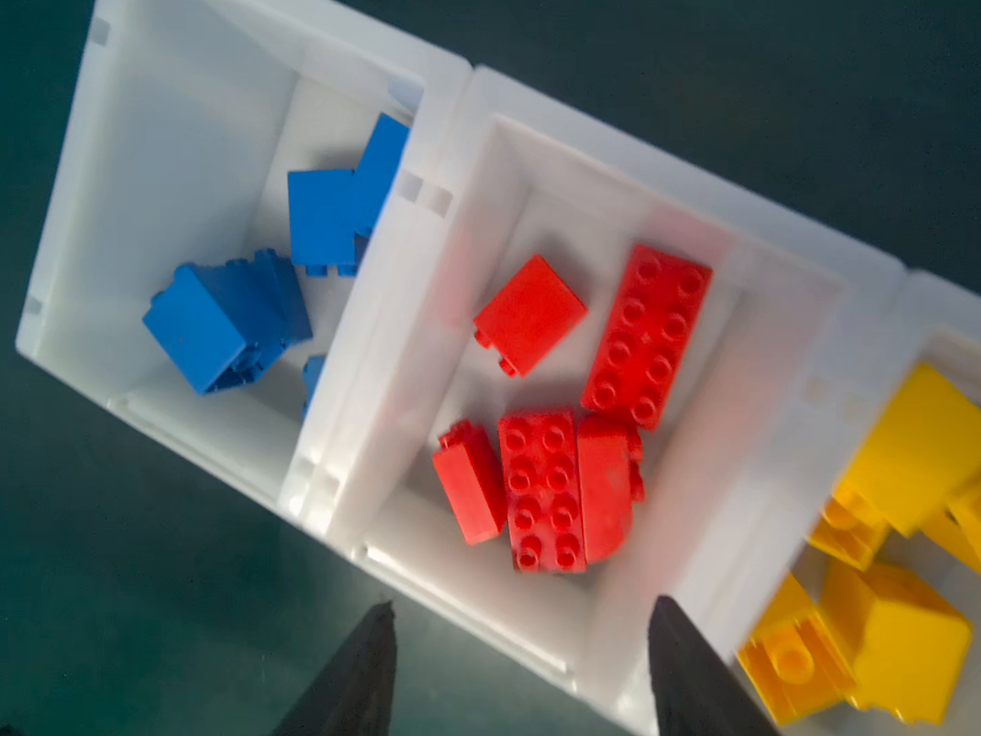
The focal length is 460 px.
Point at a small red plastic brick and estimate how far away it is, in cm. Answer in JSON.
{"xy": [534, 312], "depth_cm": 18.9}
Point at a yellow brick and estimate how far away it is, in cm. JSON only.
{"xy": [901, 636], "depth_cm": 16.6}
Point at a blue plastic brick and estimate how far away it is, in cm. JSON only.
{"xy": [225, 318], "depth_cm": 17.9}
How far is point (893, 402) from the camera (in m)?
0.13
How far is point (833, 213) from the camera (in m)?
0.18
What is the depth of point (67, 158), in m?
0.15
